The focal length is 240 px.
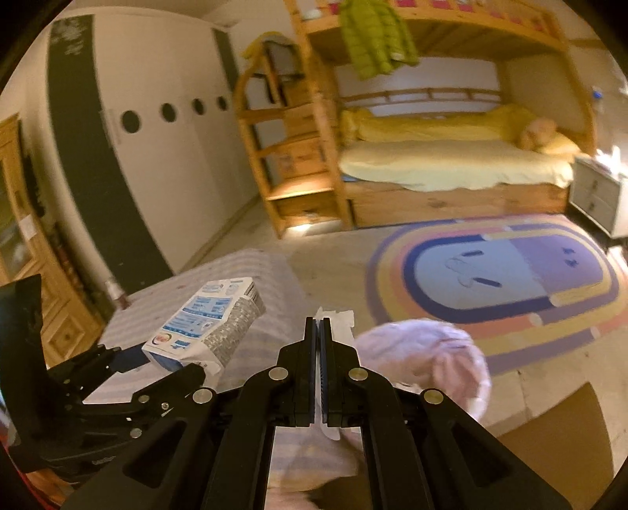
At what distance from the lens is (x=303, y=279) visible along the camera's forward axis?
111.8cm

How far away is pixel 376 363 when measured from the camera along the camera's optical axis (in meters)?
0.477

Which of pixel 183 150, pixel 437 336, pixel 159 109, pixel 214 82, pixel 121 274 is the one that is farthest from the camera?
pixel 214 82

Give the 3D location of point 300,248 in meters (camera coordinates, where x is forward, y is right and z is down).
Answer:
(1.364, -0.096, -0.108)

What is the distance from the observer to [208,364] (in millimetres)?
137

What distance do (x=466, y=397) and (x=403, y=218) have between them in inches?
42.73

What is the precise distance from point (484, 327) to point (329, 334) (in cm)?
77.2

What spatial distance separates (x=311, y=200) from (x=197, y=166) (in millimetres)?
954

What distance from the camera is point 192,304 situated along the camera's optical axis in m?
0.190

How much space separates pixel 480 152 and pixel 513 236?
0.569m

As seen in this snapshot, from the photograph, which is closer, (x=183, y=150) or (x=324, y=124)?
(x=324, y=124)

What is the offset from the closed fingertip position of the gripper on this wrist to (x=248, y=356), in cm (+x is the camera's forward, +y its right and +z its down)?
(15.8, -8.9, 7.8)

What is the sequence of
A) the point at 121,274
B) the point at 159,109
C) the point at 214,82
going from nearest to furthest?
the point at 121,274 → the point at 159,109 → the point at 214,82

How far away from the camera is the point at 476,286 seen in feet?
2.563

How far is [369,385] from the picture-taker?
2.82 inches

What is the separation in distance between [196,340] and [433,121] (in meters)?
2.498

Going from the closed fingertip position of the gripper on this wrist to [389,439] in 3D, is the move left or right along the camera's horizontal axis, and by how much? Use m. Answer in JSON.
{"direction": "right", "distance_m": 0.018}

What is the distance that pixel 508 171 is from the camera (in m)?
0.924

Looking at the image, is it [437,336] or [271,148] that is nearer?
[437,336]

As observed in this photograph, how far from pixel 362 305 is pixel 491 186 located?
3.171 feet

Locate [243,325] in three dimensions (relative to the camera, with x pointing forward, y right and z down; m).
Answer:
(0.177, -0.057, 0.045)

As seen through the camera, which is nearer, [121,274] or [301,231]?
[121,274]

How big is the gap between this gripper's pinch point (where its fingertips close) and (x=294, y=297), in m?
0.457

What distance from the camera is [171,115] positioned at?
1.245m

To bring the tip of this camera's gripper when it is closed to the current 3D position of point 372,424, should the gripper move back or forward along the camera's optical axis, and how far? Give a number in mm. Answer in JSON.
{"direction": "back", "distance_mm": 74}

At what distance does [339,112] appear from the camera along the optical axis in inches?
65.97

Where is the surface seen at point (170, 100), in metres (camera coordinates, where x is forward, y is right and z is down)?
(1.204, -1.066, -1.219)
